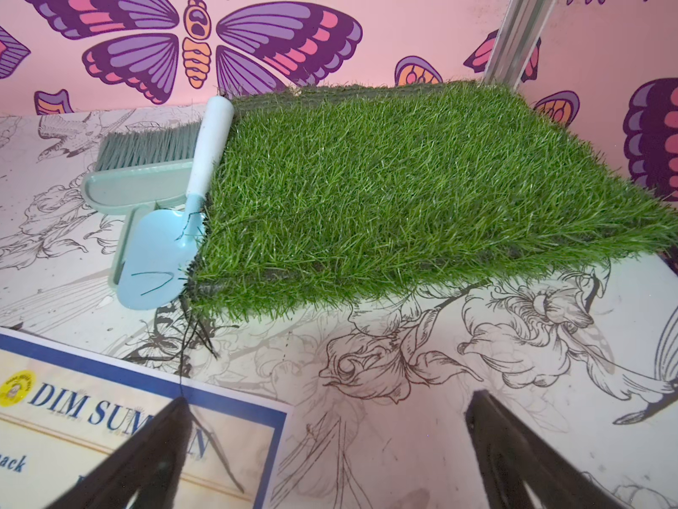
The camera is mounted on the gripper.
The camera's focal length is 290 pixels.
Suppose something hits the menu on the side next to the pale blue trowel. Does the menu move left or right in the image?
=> left
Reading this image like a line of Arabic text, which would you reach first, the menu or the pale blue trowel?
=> the pale blue trowel
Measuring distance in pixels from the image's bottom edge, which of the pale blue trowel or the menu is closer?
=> the menu
